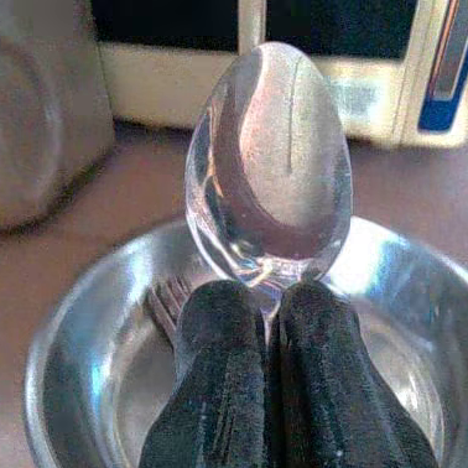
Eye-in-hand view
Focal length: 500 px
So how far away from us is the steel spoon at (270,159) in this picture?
Roughly 125 millimeters.

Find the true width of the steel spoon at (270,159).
Roughly 44 millimeters.

